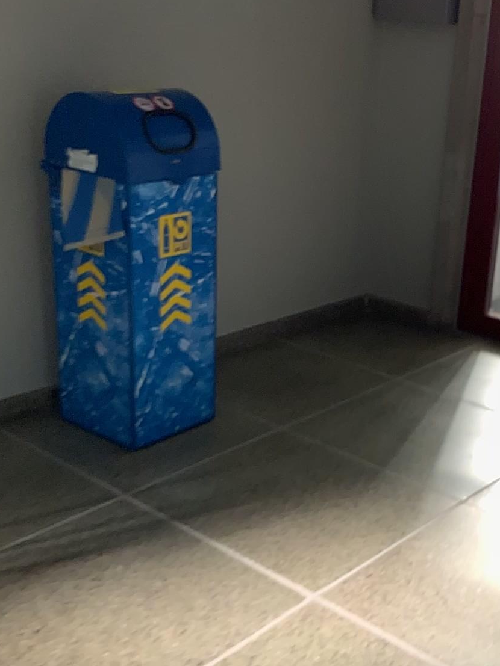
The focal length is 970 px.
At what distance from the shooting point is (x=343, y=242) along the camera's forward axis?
14.6 feet

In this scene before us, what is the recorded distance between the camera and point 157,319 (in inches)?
118

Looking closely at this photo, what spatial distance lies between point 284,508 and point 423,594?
0.54 metres

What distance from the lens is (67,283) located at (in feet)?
10.2

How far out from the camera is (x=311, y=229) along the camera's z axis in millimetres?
4276

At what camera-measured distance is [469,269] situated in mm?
4206

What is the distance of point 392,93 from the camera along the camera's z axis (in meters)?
4.25

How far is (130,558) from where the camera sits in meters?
2.53

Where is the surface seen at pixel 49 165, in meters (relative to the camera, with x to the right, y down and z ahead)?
(-0.61, -0.51, 3.05)

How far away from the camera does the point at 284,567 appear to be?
8.17 feet

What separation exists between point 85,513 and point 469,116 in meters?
2.36

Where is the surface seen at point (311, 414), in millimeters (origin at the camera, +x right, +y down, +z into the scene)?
(215, 285, 3392)

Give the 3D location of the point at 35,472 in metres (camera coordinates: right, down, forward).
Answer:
(-0.64, 0.42, 2.94)

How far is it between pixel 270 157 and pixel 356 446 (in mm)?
1379

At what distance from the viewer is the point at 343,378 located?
3.73 meters
